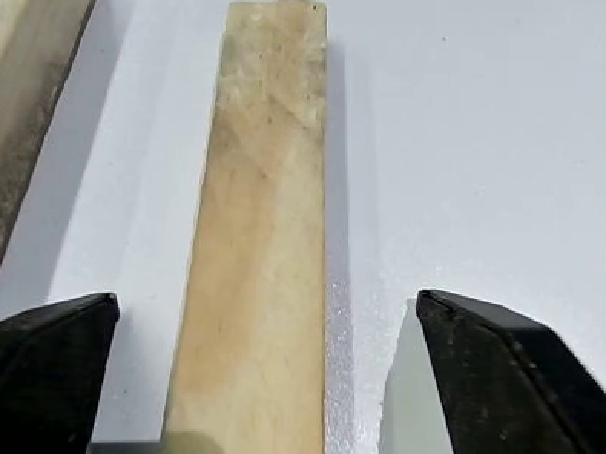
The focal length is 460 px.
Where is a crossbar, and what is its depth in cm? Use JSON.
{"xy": [258, 275], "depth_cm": 9.0}
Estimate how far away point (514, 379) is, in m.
0.066
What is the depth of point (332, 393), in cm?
9.2
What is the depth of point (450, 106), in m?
0.121
